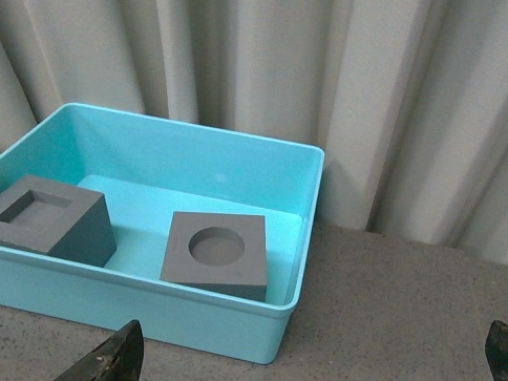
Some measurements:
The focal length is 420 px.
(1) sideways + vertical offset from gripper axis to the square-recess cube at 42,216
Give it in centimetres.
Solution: 23.1 centimetres to the left / 11.3 centimetres down.
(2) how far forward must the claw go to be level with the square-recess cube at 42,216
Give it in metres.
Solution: 0.281 metres.
